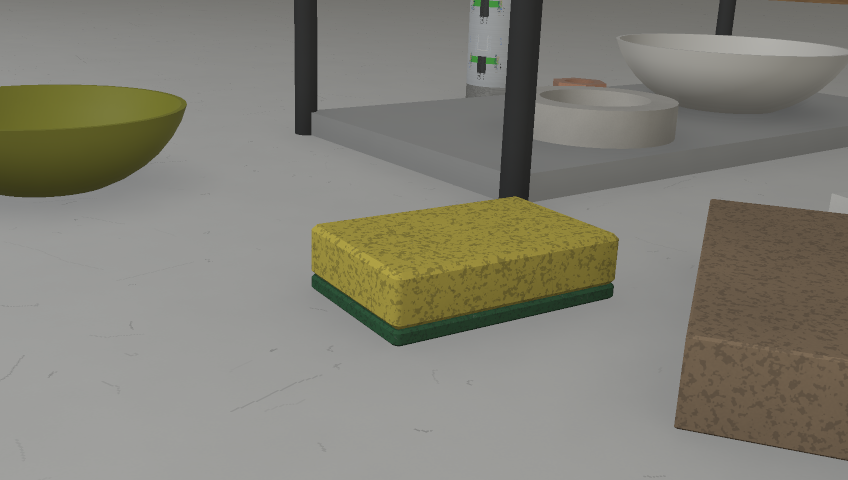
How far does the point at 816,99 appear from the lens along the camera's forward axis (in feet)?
2.699

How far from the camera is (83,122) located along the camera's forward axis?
1.858 ft

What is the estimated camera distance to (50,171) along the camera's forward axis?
0.451 meters

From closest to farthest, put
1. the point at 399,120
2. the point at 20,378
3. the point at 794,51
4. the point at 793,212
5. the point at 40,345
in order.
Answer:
the point at 20,378 < the point at 40,345 < the point at 793,212 < the point at 399,120 < the point at 794,51

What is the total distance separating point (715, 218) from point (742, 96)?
0.356 meters

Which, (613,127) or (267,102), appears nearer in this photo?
(613,127)

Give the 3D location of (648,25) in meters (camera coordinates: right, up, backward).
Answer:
(0.483, 0.462, -1.945)

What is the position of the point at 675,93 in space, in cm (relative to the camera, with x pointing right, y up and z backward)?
(20.1, 11.7, -72.3)

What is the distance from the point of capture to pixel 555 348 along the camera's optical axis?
31.9 cm

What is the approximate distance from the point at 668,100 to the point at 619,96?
0.042m

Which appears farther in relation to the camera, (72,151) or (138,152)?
(138,152)

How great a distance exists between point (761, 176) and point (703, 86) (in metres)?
0.131

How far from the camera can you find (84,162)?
455 mm

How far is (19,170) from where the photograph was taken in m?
0.446

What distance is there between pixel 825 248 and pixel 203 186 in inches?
12.97

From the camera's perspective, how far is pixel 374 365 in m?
0.301

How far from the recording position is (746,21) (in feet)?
7.241
